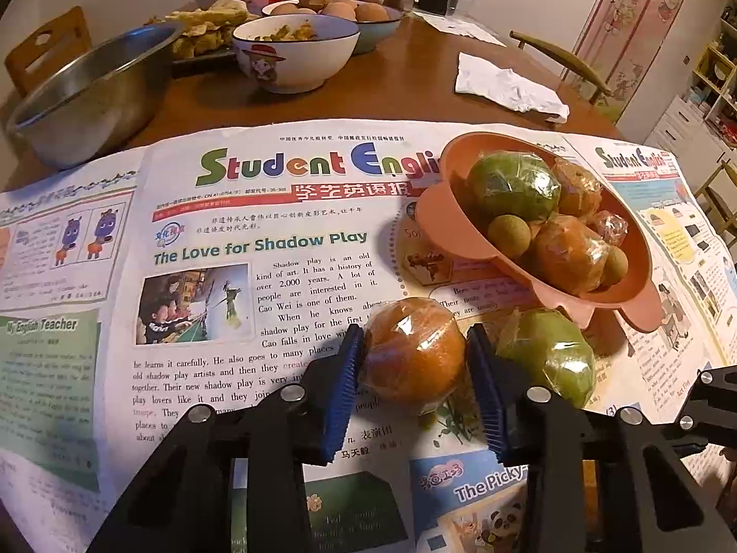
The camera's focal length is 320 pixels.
Estimate the real-world distance between the newspaper @ (206,289) and the orange @ (414,353).
(a) 0.187 m (b) 0.051 m (c) 0.027 m (d) 0.098 m
d
is the orange thinner than 0.07 m across
(a) Yes (b) No
a
Please report the distance between the lens and the newspaper.
(a) 0.071 m (b) 0.122 m (c) 0.356 m (d) 0.208 m
b
